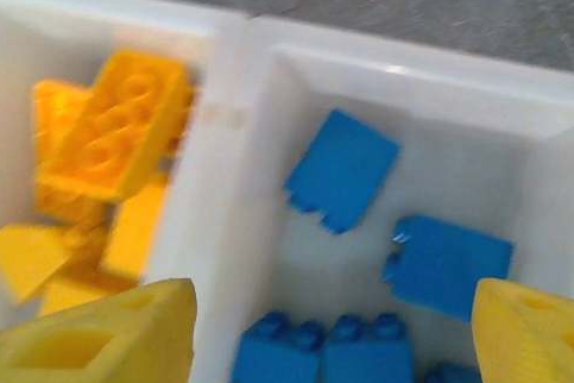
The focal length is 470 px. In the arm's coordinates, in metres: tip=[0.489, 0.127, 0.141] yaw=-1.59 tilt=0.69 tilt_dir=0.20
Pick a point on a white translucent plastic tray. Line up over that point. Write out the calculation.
White translucent plastic tray: pixel (447, 83)
Going straight down, the gripper lands at: (381, 262)
Error right in the image ~ 0.027 m
Error up in the image ~ 0.059 m
Image right, in the arm's axes = (cos(yaw), sin(yaw)) = (cos(-1.59), sin(-1.59)) = (-0.019, -1.000)
Image up, in the arm's axes = (-sin(yaw), cos(yaw)) = (1.000, -0.019)
Move = error right * image right + error up * image up = 0.027 * (-0.019, -1.000) + 0.059 * (1.000, -0.019) = (0.058, -0.028) m
New position = tip + move = (0.489, 0.127) + (0.058, -0.028) = (0.547, 0.099) m
Distance to move = sqrt(0.058**2 + (-0.028)**2) = 0.064 m
Lined up before moving (within 0.02 m)? 0.064 >= 0.02, so no
